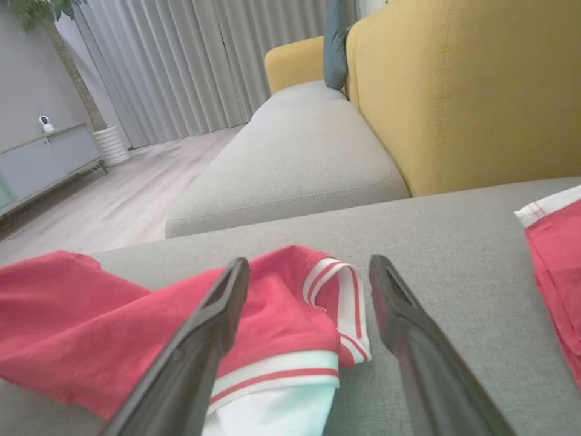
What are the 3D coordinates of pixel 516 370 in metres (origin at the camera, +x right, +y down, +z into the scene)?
(0.148, 0.099, 0.177)

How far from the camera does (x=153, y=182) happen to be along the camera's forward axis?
2.333m

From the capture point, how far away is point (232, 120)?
12.405ft

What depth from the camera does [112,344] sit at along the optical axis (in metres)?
0.225

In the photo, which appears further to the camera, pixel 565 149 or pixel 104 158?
pixel 104 158

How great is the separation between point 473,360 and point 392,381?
58 mm

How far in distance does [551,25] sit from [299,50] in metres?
2.411

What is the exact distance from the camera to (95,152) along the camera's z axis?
2885mm

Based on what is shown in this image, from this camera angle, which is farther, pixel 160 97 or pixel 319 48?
pixel 160 97

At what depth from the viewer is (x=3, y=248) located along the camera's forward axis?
182.4 cm

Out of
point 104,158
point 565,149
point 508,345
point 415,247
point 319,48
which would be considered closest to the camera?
point 508,345

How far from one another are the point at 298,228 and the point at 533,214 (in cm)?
26.5

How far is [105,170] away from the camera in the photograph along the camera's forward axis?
301.4 centimetres

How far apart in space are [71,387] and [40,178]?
107.96 inches

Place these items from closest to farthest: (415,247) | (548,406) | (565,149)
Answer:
(548,406) → (415,247) → (565,149)

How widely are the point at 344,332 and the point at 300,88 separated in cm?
233.6

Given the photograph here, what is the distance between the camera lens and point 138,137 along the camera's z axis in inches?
155.04

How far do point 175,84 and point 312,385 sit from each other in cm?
406.8

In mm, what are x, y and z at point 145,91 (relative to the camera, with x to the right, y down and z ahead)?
(-1704, -1489, 3684)

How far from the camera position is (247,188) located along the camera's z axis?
682mm

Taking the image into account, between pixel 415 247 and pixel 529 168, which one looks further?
pixel 529 168

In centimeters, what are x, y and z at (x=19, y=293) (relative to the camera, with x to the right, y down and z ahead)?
(-23.4, 6.5, 25.5)

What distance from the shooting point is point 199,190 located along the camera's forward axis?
2.416ft
